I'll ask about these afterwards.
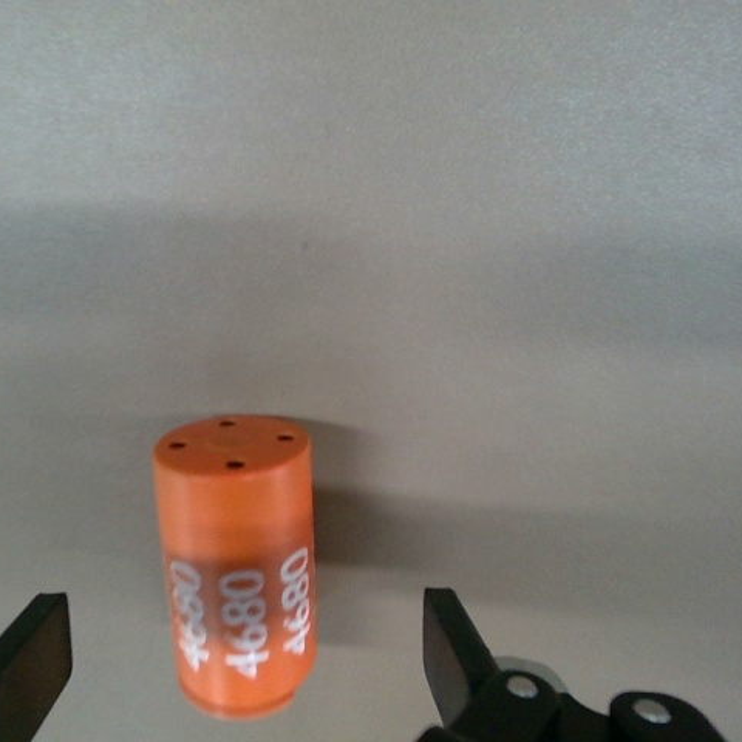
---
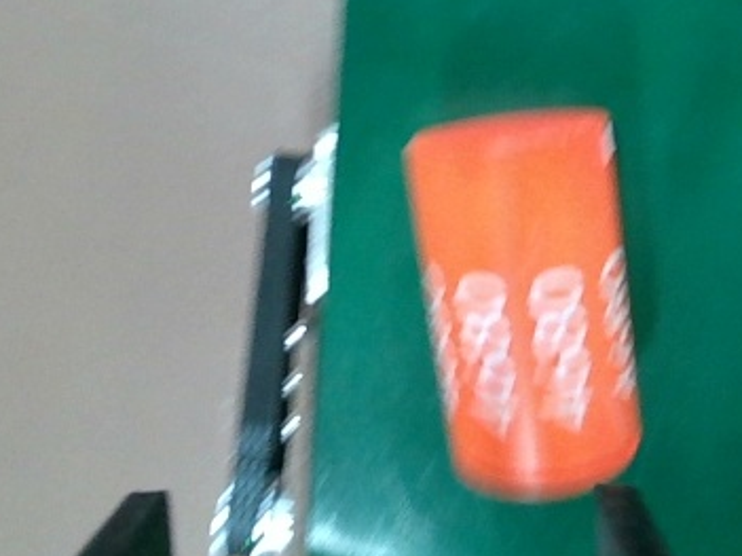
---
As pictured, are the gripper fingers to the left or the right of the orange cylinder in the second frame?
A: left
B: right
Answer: A: left
